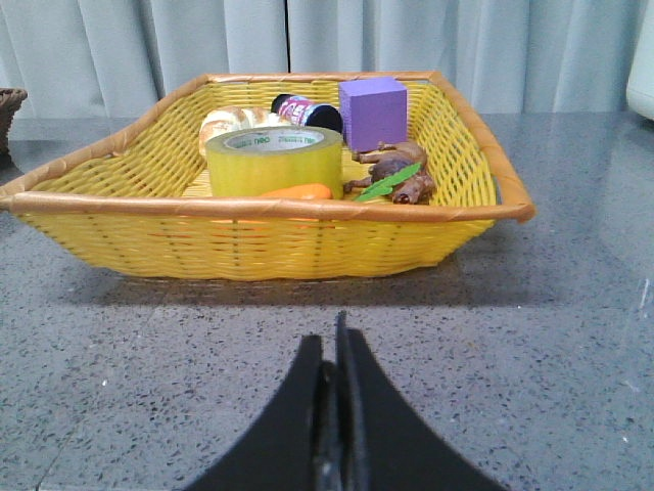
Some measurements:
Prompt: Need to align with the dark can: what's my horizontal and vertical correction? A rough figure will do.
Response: 3 centimetres left; 1 centimetre up.

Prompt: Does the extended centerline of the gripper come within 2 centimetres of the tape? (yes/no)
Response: No.

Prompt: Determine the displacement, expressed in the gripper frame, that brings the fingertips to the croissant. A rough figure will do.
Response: 10 centimetres left; 0 centimetres up; 40 centimetres forward.

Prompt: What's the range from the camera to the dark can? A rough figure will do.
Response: ~53 centimetres.

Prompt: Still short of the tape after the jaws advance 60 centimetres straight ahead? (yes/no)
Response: No.

